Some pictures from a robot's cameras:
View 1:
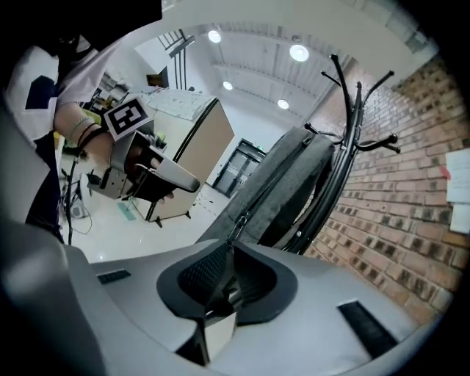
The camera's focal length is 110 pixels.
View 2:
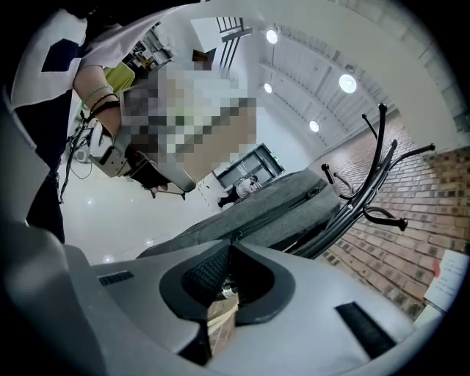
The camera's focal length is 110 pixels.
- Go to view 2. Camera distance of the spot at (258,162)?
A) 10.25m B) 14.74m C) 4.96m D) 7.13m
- C)
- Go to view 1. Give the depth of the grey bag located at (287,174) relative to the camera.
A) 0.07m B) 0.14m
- B)
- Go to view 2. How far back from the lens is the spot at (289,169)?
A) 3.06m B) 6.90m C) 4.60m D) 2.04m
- C)
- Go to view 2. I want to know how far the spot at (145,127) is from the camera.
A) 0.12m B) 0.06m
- A)
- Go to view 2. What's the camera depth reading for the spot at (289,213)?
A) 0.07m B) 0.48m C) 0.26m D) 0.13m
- D)
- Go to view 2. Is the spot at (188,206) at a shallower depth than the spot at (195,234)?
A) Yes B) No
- B)
